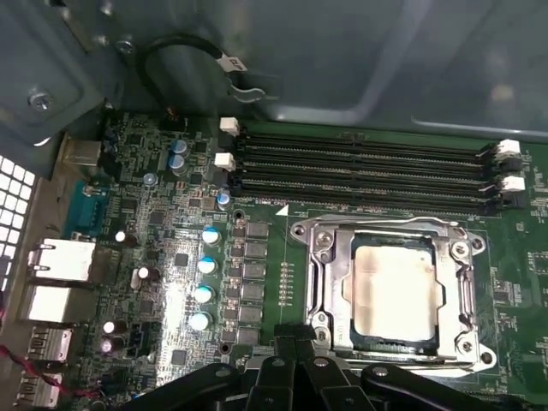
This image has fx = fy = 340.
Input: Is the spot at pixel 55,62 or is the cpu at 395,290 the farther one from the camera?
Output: The cpu at 395,290.
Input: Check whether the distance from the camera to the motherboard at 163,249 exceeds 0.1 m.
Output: Yes.
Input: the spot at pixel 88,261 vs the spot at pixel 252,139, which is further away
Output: The spot at pixel 252,139.
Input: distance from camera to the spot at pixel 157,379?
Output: 0.158 m.
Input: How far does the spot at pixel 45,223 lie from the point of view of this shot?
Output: 0.152 m.
